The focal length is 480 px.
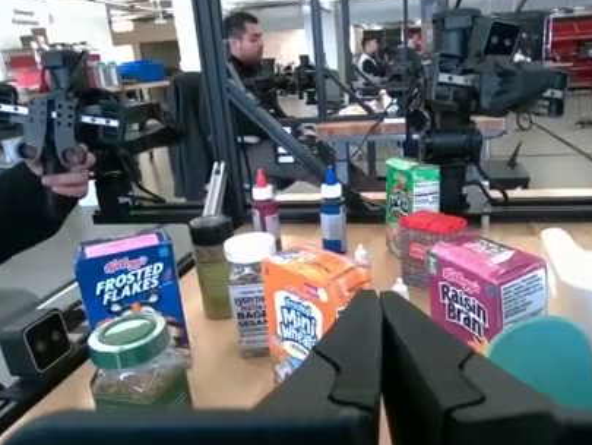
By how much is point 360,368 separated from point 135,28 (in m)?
5.458

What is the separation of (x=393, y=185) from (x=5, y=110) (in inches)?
17.51

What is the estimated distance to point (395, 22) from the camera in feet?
14.369

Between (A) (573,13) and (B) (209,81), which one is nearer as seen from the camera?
(B) (209,81)

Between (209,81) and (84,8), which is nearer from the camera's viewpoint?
(209,81)

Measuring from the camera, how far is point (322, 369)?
6.8 centimetres

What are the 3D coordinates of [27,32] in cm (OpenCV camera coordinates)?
(-242.0, -171.4, 453.6)

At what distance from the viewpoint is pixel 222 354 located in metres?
0.447

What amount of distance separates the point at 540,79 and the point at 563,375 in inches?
14.24

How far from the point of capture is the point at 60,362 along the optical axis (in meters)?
0.446

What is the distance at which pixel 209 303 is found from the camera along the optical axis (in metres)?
0.512

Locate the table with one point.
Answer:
[354,281]

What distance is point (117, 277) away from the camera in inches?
15.32

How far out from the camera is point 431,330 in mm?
81

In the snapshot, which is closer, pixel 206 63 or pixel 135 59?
pixel 206 63

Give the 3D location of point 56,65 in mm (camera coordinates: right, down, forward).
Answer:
(-293, -193, 614)

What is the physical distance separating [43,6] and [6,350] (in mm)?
5078

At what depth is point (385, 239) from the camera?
2.271 feet
